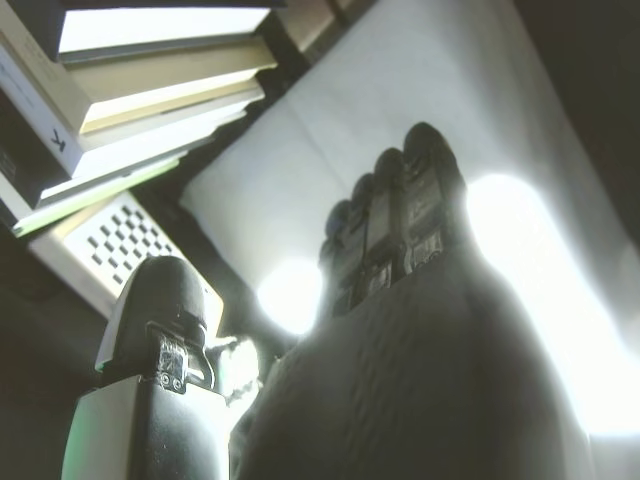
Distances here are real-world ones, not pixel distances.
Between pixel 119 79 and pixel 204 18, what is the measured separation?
0.063 m

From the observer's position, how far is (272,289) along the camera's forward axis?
1.918ft

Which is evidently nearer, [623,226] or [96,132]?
[96,132]

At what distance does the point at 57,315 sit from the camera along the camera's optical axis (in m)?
0.580

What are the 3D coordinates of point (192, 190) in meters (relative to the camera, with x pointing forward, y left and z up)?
(0.555, 0.252, 0.109)

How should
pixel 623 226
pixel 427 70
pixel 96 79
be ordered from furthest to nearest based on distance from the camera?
pixel 623 226
pixel 427 70
pixel 96 79

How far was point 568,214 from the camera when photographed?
0.354m

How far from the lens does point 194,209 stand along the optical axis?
576 millimetres

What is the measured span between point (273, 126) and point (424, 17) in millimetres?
211

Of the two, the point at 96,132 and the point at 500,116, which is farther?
the point at 500,116

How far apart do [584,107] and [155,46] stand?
1.363ft

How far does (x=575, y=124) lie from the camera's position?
373mm

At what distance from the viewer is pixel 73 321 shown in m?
0.602

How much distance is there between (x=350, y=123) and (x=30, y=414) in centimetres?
74.6

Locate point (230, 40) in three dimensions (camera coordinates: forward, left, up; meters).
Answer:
(0.236, 0.080, 0.155)

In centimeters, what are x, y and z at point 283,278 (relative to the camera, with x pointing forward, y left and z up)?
(55.1, 9.9, -3.9)

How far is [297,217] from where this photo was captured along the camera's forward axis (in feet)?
1.526

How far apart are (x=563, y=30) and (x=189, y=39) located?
350 millimetres

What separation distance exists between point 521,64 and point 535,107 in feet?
0.138

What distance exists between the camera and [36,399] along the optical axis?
0.580 m

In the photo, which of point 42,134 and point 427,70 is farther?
point 427,70

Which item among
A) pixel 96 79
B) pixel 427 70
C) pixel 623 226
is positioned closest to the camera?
pixel 96 79

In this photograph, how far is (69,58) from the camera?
0.151 m
